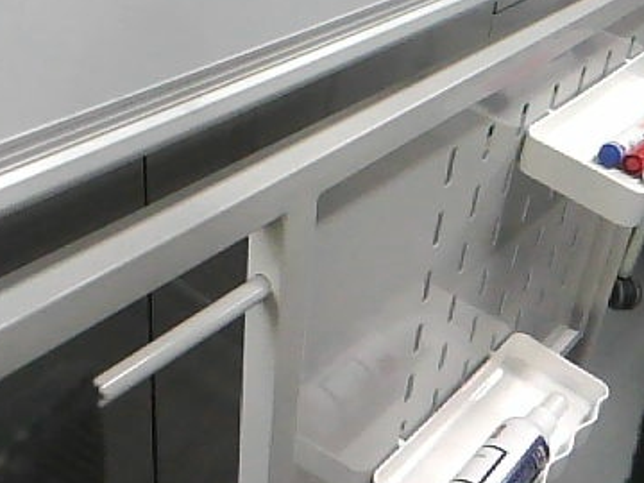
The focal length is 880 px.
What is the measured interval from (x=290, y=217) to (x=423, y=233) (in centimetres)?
16.3

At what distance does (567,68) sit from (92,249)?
37.9cm

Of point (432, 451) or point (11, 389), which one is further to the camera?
point (432, 451)

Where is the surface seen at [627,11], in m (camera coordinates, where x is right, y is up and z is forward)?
(0.206, 0.155, 0.578)

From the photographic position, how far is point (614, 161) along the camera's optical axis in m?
0.561

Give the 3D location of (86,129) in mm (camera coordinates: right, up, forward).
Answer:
(-67, 32, 256)

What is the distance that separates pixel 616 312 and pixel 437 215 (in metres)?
1.128

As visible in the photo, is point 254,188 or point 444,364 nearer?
point 254,188

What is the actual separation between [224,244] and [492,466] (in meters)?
0.337

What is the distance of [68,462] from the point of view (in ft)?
0.339

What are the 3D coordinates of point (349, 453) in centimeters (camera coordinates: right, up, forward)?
(1.7, -12.8, 54.5)

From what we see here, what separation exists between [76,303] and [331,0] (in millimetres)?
138

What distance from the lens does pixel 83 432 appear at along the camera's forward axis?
0.107 meters

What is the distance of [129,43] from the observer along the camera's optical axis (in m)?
0.254

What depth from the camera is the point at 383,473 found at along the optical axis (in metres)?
0.597

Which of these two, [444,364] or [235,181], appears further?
[444,364]

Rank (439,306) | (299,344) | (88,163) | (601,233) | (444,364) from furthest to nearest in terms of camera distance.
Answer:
(601,233)
(444,364)
(439,306)
(299,344)
(88,163)

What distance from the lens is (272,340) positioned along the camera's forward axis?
38.6 centimetres

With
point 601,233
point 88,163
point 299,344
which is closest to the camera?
point 88,163

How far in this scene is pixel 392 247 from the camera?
468mm

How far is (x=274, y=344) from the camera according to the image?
15.18 inches

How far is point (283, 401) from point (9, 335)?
0.562 ft

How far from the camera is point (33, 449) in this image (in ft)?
0.306
